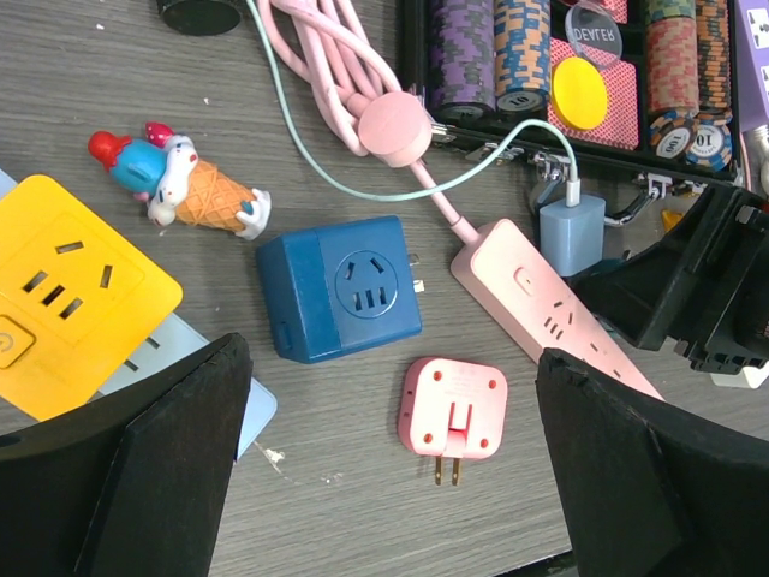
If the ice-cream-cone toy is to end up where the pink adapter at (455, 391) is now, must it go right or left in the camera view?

Right

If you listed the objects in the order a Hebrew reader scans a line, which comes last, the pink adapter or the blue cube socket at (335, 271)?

The blue cube socket

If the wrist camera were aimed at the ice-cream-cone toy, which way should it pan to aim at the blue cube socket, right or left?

Right

